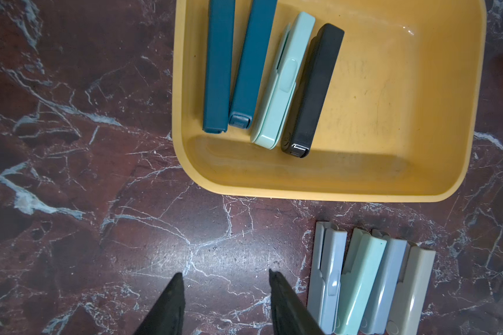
Operator: With respect to the gripper, is the yellow tray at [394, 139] located on the left or on the right?
Robot: right
Operator: From the camera, how far is the yellow tray?
Robot: approximately 0.299 meters
